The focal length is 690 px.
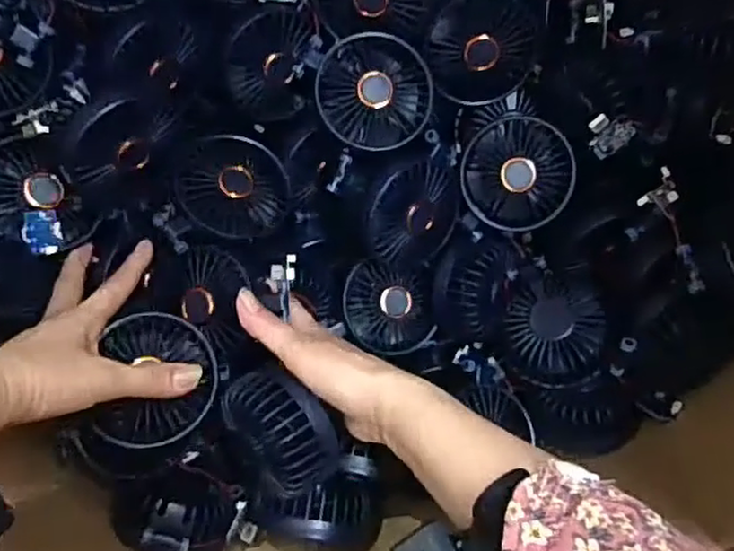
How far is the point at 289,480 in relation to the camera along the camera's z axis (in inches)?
17.22

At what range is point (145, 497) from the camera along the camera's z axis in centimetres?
48.7

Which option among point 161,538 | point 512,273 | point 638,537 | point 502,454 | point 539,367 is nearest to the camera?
point 638,537

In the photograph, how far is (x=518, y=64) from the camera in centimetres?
56.1

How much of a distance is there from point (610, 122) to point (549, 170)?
0.199ft

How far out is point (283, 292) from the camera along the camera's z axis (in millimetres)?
490

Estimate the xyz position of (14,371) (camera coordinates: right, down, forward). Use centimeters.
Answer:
(-19.5, 5.3, 38.1)

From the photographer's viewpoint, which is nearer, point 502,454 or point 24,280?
point 502,454

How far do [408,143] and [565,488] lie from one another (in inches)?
10.97

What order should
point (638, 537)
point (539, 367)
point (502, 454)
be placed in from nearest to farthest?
point (638, 537)
point (502, 454)
point (539, 367)

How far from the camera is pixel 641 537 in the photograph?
0.999 feet

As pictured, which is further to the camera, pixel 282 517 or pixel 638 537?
pixel 282 517

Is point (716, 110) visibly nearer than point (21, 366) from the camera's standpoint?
No

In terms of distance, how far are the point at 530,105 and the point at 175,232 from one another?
0.985 feet

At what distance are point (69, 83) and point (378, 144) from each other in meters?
0.230

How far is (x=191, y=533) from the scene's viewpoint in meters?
0.483

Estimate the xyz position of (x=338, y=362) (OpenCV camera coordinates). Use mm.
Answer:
(-18, 56, 438)

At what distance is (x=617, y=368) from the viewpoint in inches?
19.48

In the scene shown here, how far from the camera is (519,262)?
56.8cm

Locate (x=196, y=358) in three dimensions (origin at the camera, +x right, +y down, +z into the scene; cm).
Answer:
(-11.5, 5.6, 46.4)

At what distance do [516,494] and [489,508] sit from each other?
1.8 cm

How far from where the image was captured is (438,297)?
1.849ft

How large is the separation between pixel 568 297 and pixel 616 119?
13.3cm
